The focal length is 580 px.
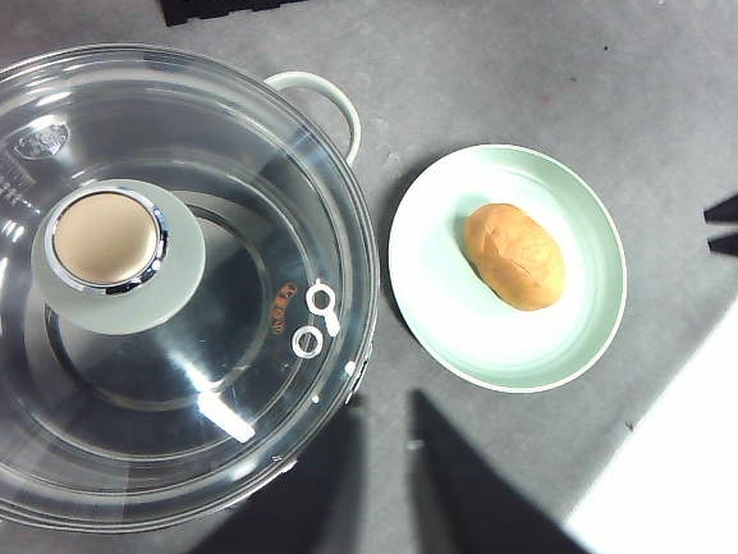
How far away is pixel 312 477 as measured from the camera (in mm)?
89

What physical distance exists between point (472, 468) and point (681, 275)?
503 millimetres

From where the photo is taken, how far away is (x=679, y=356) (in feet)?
1.635

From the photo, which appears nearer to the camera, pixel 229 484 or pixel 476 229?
pixel 229 484

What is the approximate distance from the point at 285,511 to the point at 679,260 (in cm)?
53.2

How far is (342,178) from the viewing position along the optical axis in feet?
1.071

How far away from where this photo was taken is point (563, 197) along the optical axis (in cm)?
50.8

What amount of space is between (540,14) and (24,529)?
586 mm

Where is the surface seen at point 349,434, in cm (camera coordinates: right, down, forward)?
(-0.3, 2.9, 10.7)

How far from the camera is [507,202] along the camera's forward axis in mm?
500

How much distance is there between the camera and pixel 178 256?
0.878 ft

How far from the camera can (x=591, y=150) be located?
52.8 cm

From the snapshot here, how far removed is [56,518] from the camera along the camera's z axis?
0.870ft

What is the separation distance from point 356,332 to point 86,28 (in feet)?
1.123

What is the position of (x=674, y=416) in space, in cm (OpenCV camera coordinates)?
(25.8, 11.8, 48.4)

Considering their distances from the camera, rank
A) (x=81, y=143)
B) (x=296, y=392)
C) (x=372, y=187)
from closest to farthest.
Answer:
(x=296, y=392) → (x=81, y=143) → (x=372, y=187)

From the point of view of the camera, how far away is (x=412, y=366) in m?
0.456

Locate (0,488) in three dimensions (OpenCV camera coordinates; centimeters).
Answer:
(-16.3, 9.4, 26.8)

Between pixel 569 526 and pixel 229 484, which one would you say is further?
pixel 569 526

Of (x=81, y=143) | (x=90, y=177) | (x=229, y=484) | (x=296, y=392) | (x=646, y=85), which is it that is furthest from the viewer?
(x=646, y=85)

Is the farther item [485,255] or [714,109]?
[714,109]

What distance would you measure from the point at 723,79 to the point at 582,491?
1.419 ft

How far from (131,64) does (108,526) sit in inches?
8.95
